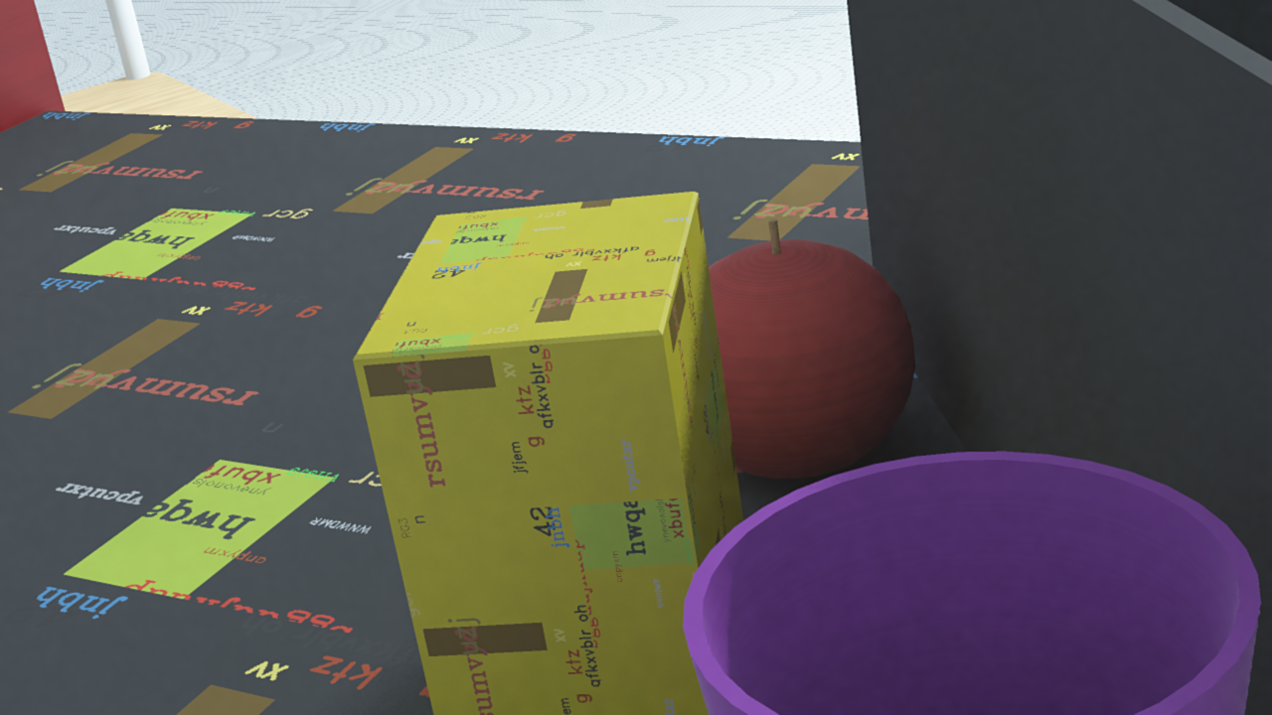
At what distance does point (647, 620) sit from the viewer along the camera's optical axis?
0.397 m

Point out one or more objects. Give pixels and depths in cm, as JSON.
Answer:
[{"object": "box", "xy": [554, 453], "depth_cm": 38.2}]

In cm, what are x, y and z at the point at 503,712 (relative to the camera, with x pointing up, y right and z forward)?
(-7.7, -2.9, 41.2)

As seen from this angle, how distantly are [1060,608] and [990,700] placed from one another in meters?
0.024

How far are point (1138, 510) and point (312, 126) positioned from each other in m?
0.700

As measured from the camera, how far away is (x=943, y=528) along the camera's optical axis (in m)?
0.338

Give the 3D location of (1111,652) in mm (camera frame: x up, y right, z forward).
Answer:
(-51, 83, 331)

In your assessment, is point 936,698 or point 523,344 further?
point 523,344

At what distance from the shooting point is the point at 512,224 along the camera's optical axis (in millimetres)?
433

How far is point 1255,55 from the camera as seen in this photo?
319mm

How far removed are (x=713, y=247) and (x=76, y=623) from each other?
0.961ft

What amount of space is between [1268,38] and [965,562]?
0.354m

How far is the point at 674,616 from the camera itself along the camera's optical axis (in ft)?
1.298

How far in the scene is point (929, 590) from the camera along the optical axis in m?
0.341

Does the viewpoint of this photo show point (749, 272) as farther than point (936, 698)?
Yes

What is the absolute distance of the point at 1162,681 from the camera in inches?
12.68

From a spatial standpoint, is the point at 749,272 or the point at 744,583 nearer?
the point at 744,583

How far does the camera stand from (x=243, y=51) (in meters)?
4.147
